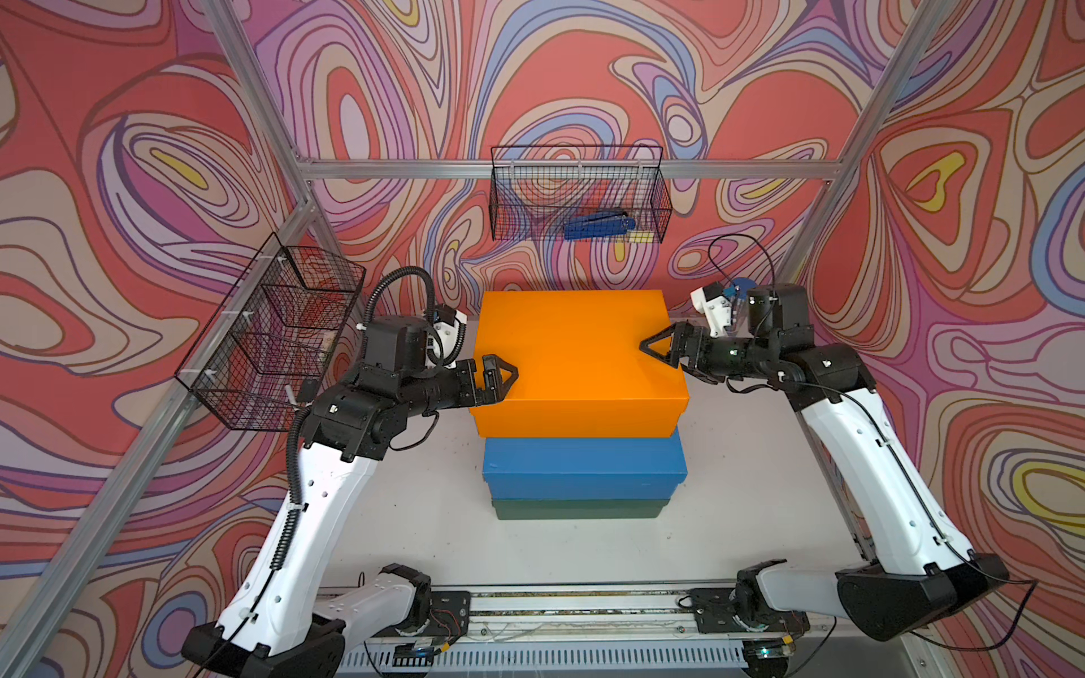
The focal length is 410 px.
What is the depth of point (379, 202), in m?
0.986
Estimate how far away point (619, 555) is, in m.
0.819
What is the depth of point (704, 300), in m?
0.634
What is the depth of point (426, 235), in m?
1.060
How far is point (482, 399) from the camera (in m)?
0.568
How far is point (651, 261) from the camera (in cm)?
112.9
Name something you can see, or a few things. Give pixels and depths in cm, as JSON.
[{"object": "blue stapler in basket", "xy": [620, 224], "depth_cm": 87.9}, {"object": "green shoebox", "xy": [525, 509], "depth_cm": 79.6}]
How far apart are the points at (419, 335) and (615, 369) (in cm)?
31.0
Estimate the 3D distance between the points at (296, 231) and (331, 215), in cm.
15.2
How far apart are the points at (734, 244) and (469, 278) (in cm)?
71.9
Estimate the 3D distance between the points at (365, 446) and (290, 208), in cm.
75.0
